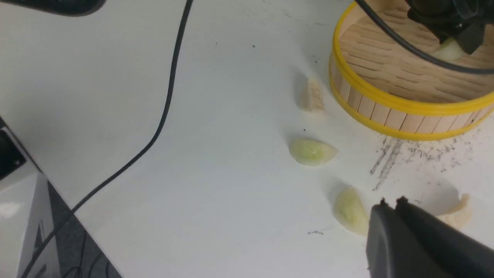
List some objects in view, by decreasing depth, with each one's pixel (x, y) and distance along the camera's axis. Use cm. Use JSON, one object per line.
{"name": "beige food piece", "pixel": [312, 97], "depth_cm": 47.1}
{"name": "yellow rimmed bamboo basket", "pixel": [389, 90], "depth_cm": 45.2}
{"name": "beige food piece", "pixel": [306, 152], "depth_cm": 42.9}
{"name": "beige food piece", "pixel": [348, 209], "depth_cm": 38.4}
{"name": "beige food piece", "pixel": [457, 216], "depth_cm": 36.6}

